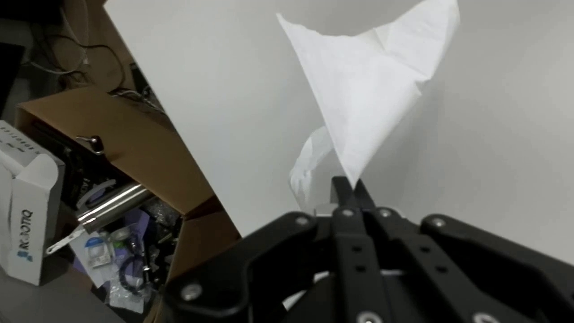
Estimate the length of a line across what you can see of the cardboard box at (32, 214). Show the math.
Actual size ≈ 49.3 cm
Edges: (32, 141), (32, 283)
Apparent size = 283 − 141 = 142 px
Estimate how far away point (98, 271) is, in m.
1.109
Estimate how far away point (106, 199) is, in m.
0.987
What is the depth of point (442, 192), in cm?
38.2
